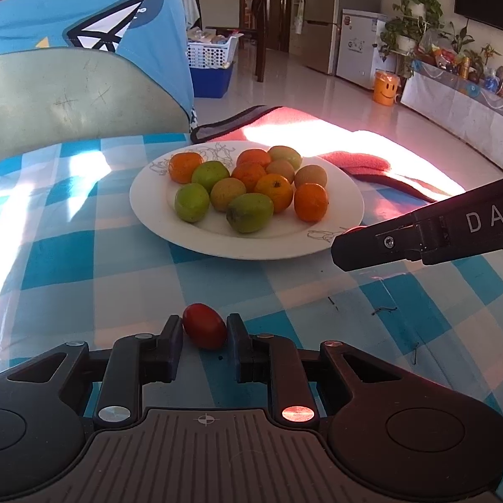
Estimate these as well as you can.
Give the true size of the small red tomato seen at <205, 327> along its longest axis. 27 millimetres
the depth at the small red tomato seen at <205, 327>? 145 millimetres
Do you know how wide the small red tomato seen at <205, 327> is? 18 millimetres
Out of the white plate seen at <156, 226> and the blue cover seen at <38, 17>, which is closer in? the white plate
